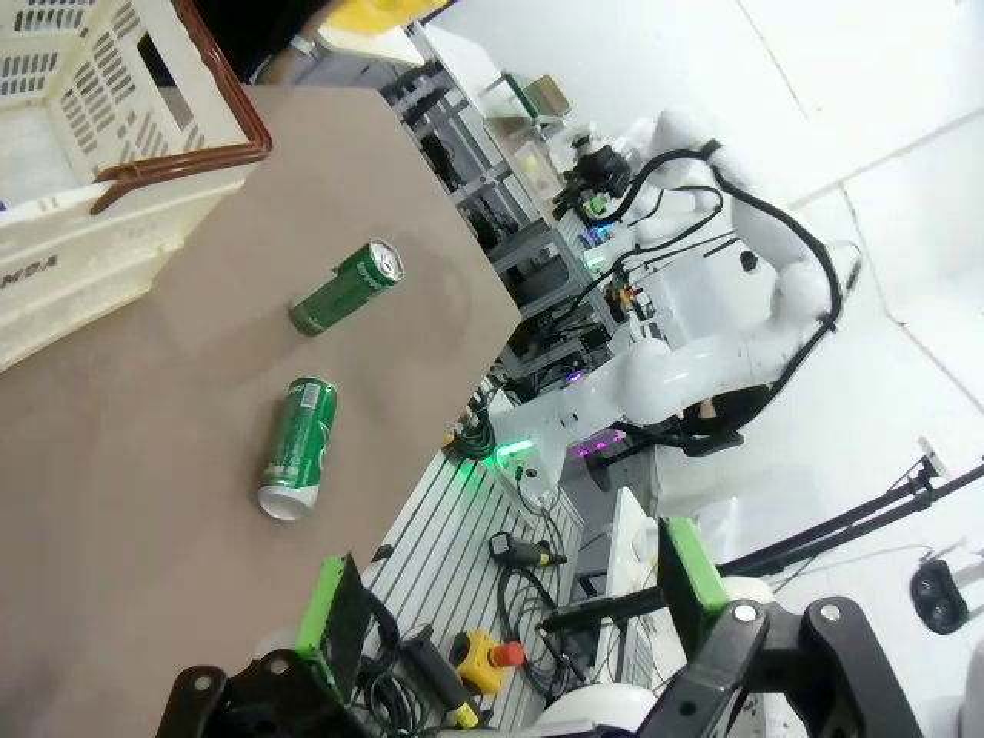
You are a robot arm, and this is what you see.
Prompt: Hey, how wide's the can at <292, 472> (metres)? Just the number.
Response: 0.051

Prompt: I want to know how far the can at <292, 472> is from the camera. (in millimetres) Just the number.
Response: 497

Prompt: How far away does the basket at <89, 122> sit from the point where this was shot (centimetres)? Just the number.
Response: 39.5

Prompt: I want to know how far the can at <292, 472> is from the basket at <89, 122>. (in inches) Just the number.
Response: 15.7

